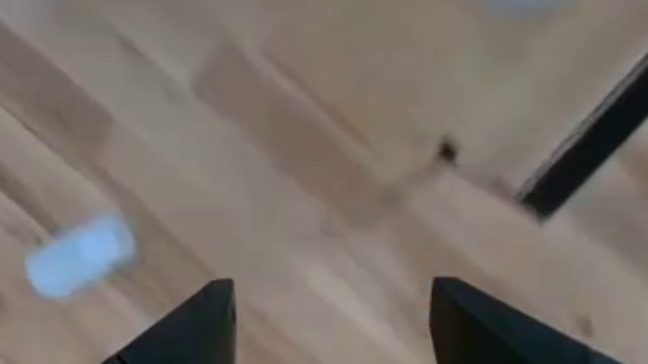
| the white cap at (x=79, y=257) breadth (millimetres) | 37 |
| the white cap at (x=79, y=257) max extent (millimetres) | 77 |
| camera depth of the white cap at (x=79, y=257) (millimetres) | 386 |
